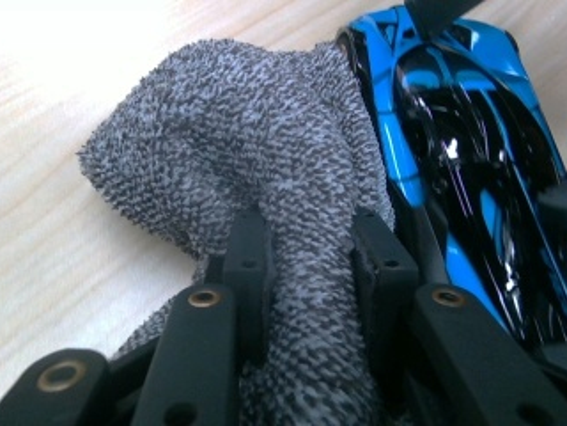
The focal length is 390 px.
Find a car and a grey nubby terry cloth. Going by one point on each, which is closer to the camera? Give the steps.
Car: at (472, 158), depth ≈ 10.9 cm
Grey nubby terry cloth: at (240, 132), depth ≈ 8.6 cm
Compare the depths: 8.6 < 10.9
Closer to the camera: grey nubby terry cloth
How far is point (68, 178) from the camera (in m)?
0.131
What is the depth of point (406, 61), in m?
0.137
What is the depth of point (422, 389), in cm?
6.3
